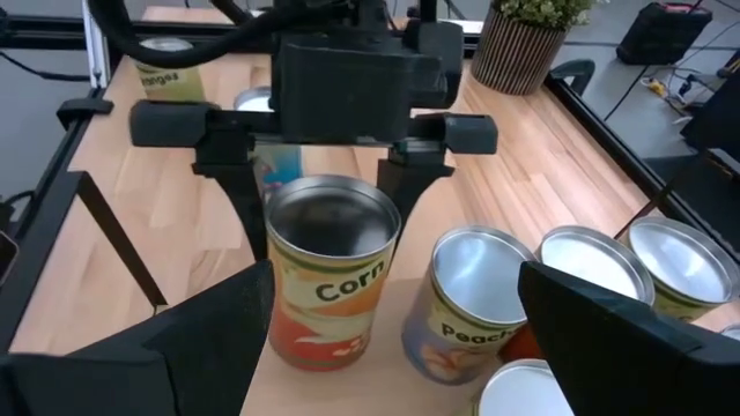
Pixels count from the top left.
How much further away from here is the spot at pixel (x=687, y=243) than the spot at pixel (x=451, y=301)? roughly 0.048 m
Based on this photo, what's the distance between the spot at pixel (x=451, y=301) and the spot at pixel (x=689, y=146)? roughly 2.743 m
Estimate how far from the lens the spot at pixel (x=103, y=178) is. roughly 0.419 m
